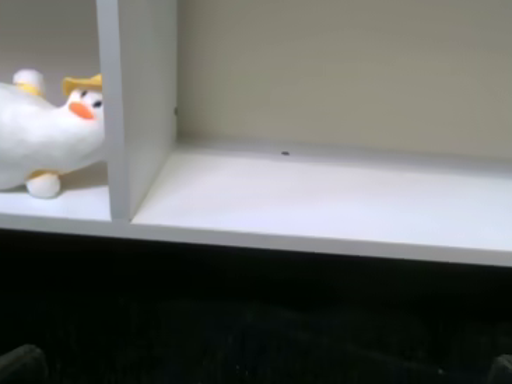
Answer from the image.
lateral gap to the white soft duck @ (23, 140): Left: 205 millimeters
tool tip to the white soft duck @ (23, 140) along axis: 243 millimeters
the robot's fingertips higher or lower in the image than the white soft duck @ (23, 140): Lower
